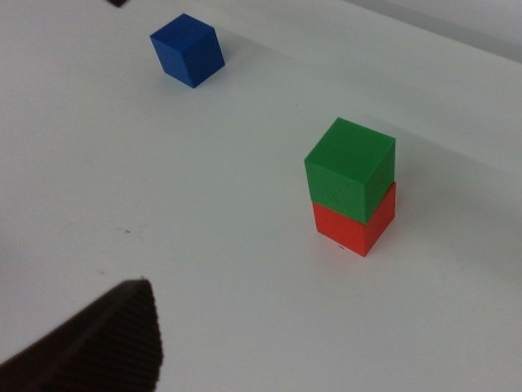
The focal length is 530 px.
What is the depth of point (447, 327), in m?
0.412
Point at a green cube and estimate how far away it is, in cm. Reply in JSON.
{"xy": [350, 158], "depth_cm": 38.1}
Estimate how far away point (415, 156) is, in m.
0.517
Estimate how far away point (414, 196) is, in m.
0.489
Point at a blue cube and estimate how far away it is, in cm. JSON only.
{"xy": [185, 41], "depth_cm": 56.2}
